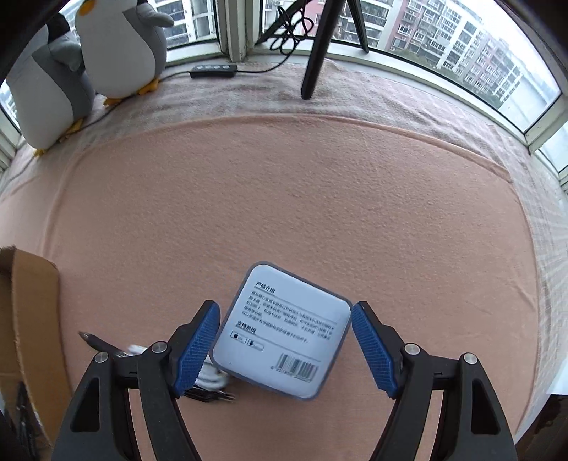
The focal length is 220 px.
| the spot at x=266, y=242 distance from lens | 16cm. |
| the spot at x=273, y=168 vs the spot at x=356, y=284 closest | The spot at x=356, y=284. |
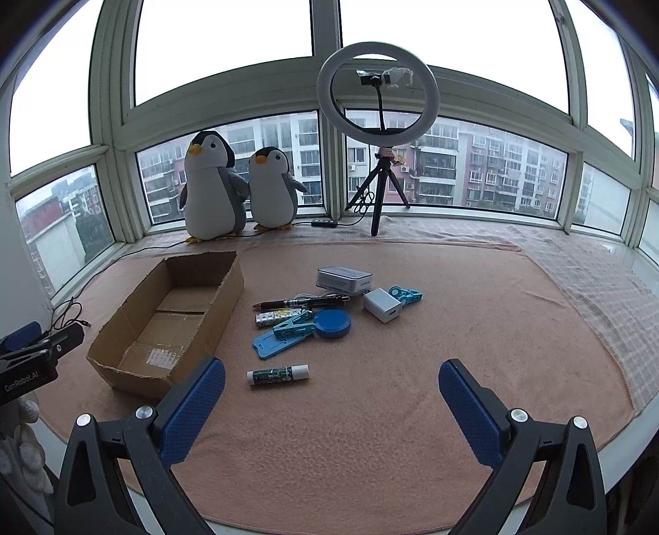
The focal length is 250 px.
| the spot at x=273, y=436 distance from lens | 22cm. |
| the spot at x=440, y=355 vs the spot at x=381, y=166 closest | The spot at x=440, y=355. |
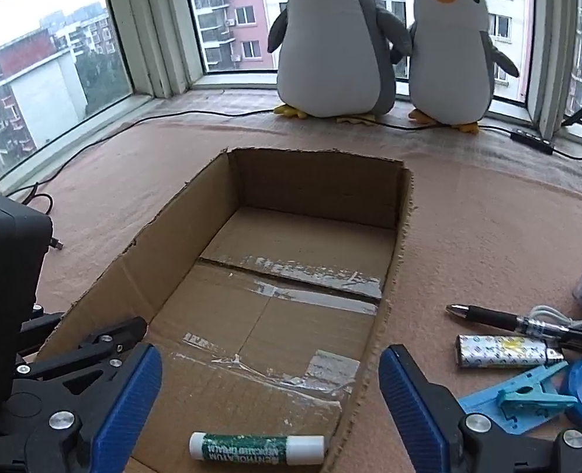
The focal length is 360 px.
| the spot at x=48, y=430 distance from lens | 6cm. |
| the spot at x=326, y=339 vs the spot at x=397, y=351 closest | The spot at x=397, y=351. |
